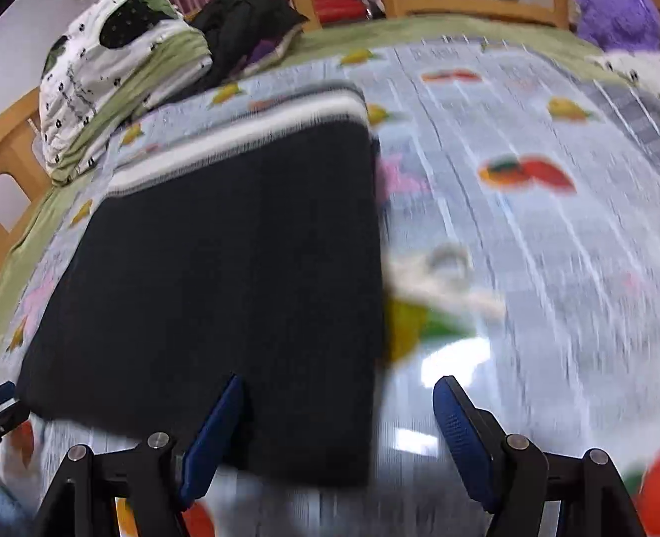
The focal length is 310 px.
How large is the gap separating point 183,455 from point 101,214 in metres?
0.294

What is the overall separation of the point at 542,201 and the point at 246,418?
8.91 inches

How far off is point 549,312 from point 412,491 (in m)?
0.111

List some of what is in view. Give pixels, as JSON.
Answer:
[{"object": "purple plush toy", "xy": [618, 5]}]

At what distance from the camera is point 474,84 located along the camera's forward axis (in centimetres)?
31.5

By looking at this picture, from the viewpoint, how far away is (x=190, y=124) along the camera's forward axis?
0.456m

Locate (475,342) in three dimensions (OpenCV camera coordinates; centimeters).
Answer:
(6.9, 3.4, 13.1)

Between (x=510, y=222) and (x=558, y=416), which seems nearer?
(x=558, y=416)

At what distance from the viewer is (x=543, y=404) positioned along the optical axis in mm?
103

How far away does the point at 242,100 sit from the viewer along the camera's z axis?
44.8 cm

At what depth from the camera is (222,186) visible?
197 millimetres

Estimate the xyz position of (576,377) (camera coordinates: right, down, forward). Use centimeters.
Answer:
(11.7, 4.8, 10.4)

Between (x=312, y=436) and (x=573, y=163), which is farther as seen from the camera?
(x=573, y=163)

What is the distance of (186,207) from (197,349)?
107 mm

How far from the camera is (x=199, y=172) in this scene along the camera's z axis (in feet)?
0.711

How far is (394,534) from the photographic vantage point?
8.8 centimetres

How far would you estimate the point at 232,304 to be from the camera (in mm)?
150

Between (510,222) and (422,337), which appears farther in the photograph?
(510,222)
